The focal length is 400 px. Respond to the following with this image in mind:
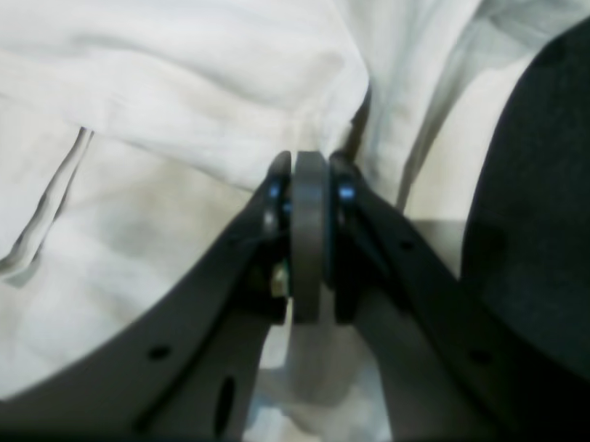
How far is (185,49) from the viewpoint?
0.137m

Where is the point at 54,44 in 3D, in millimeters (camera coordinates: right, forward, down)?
(-88, 150, -65)

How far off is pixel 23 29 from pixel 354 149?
5.14 inches

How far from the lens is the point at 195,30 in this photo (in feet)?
0.445

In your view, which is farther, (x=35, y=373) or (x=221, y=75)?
(x=35, y=373)

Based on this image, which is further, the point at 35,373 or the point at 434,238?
the point at 35,373

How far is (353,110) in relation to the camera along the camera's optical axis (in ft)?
0.399

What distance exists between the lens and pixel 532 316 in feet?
0.416

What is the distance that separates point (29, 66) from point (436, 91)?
15.1 cm

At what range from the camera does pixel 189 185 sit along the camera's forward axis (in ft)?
0.505

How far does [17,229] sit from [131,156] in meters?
0.059

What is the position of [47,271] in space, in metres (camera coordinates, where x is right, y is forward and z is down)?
(-0.107, 0.179, 0.022)

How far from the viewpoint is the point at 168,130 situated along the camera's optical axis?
0.481 ft

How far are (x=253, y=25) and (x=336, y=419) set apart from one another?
137mm

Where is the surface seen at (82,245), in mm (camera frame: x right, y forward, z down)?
(-88, 172, 10)

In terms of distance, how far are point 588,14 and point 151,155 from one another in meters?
0.152

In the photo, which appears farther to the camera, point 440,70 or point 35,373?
point 35,373

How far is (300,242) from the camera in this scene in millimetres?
90

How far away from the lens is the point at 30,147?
168 mm

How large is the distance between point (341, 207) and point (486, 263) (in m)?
0.065

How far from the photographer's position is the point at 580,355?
0.408 feet
